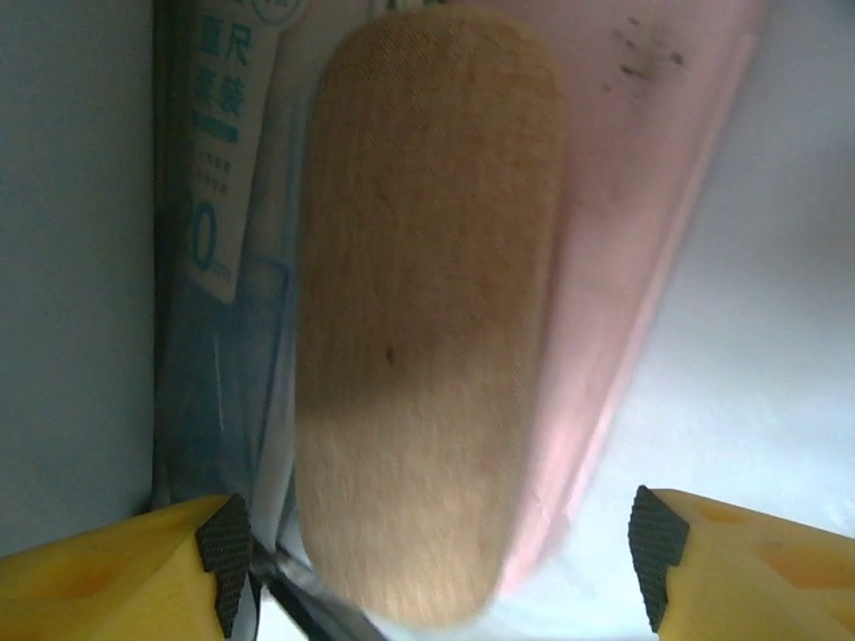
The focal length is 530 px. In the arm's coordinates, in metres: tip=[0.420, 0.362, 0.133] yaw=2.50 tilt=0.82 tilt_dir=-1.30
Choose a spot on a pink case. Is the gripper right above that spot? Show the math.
Pink case: at (641, 160)
Going straight down, the gripper lands at: (605, 444)
Offset right in the image ≈ 0.017 m
Offset up in the image ≈ 0.073 m
Image right, in the arm's axes = (cos(yaw), sin(yaw)) = (cos(2.50), sin(2.50)) = (-0.801, 0.598)
Image up, in the arm's axes = (-sin(yaw), cos(yaw)) = (-0.598, -0.801)
Move = offset right * image right + offset up * image up = 0.017 * (-0.801, 0.598) + 0.073 * (-0.598, -0.801) = (-0.057, -0.048) m
Target = tip + move = (0.420, 0.362) + (-0.057, -0.048) = (0.363, 0.314) m
Distance to move = sqrt((-0.057)^2 + (-0.048)^2) = 0.075 m
Lined up (within 0.02 m)? 0.075 >= 0.02, so no
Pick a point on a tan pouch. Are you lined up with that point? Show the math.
Tan pouch: at (428, 321)
Going straight down, the gripper lands at: (605, 444)
Offset right in the image ≈ -0.023 m
Offset up in the image ≈ 0.035 m
Image right, in the arm's axes = (cos(yaw), sin(yaw)) = (cos(2.50), sin(2.50)) = (-0.801, 0.598)
Image up, in the arm's axes = (-sin(yaw), cos(yaw)) = (-0.598, -0.801)
Move = offset right * image right + offset up * image up = -0.023 * (-0.801, 0.598) + 0.035 * (-0.598, -0.801) = (-0.003, -0.042) m
Target = tip + move = (0.420, 0.362) + (-0.003, -0.042) = (0.417, 0.320) m
Distance to move = sqrt((-0.003)^2 + (-0.042)^2) = 0.042 m
Lined up (within 0.02 m)? 0.042 >= 0.02, so no
